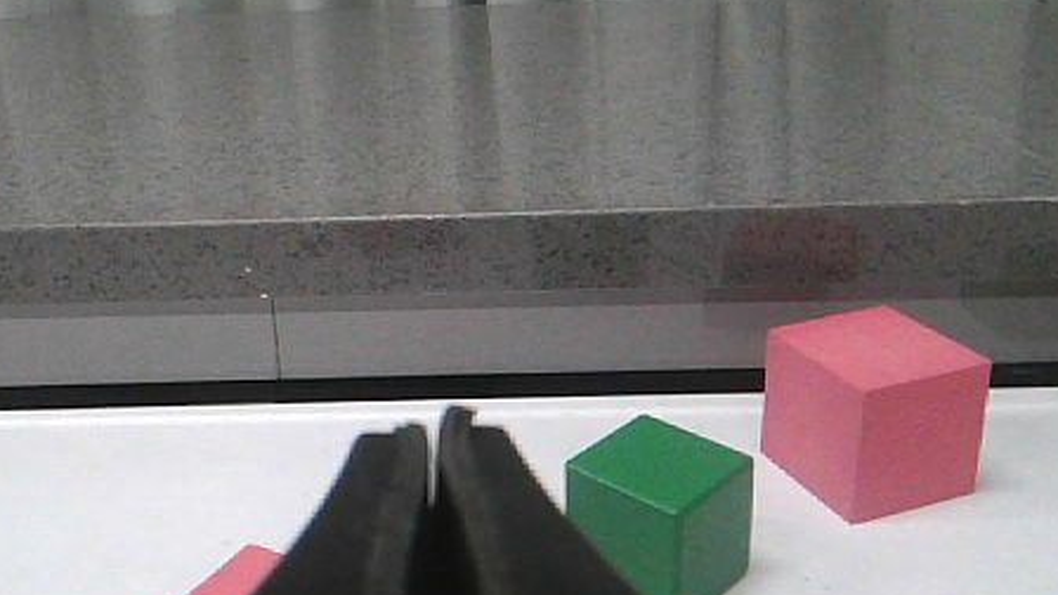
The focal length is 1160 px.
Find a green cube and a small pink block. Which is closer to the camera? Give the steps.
Green cube: pixel (660, 494), depth: about 39.6 cm
Small pink block: pixel (877, 400), depth: about 44.0 cm
Depths: 39.6 < 44.0
Answer: green cube
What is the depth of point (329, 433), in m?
0.54
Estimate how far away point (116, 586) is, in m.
0.44
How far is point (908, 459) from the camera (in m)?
0.46
